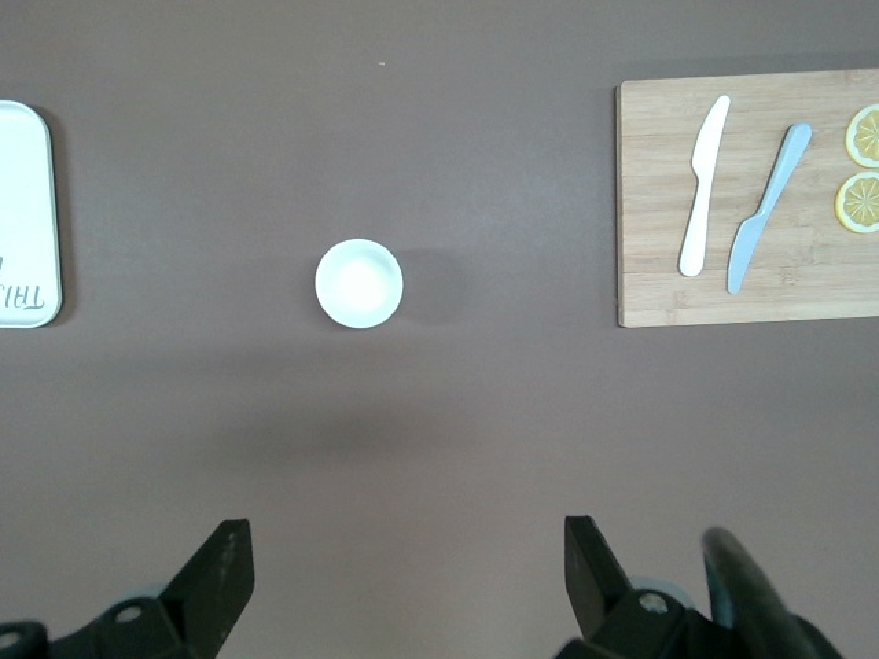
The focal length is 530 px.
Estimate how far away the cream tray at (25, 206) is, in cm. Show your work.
Real span: about 21.6 cm
Opposite edges: (31, 107), (31, 328)
Apparent span = 328 - 107 = 221 px
Depth = focal length * real span / apparent span = 530 * 21.6 / 221 = 51.8 cm
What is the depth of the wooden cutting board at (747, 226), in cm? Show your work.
Real span: about 23.7 cm
Opposite edges: (747, 75), (748, 321)
Apparent span = sqrt((748 - 747)^2 + (321 - 75)^2) = 246 px
Depth = focal length * real span / apparent span = 530 * 23.7 / 246 = 51.1 cm
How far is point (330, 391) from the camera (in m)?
0.551
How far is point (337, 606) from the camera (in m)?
0.578
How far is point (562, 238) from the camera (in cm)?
53.4
